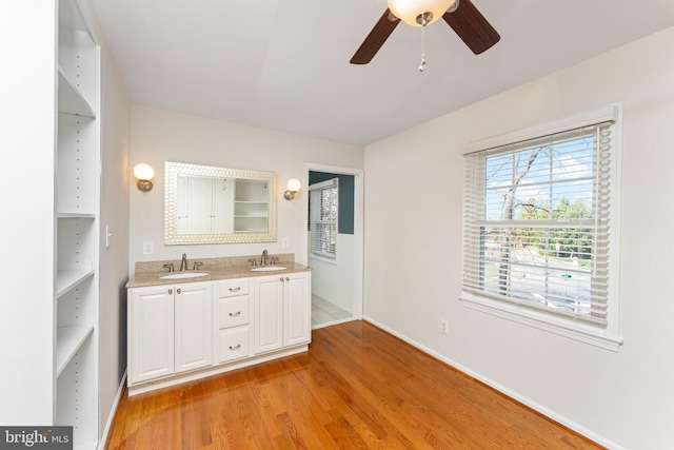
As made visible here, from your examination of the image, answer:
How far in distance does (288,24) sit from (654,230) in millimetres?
2343

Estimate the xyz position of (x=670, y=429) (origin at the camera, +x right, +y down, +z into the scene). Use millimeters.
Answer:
(1778, 1090, 1468)

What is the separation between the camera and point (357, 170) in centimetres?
382

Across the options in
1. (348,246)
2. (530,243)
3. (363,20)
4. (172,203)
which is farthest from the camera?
(348,246)

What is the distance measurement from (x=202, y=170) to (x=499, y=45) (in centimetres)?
267

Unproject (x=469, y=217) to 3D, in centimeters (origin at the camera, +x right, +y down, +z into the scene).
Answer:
(121, -7, 251)

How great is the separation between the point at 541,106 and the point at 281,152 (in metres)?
2.51

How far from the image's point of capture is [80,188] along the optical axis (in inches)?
56.6

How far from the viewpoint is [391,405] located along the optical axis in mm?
2053

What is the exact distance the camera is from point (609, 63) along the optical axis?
171cm

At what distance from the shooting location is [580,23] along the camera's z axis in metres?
1.48

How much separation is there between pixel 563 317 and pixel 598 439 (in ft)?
2.37

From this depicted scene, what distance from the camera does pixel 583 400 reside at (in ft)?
5.85

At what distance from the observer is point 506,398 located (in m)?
2.14

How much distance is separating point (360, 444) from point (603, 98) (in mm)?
2638

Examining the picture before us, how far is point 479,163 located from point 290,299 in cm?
222

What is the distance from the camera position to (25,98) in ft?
2.98

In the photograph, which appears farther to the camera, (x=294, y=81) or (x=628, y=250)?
(x=294, y=81)

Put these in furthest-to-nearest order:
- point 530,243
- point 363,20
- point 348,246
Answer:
point 348,246 > point 530,243 > point 363,20

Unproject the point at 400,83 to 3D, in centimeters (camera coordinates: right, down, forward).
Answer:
(49, -110, 214)

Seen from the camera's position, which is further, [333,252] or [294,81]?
[333,252]

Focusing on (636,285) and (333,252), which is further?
(333,252)

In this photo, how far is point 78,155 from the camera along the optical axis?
4.71 ft
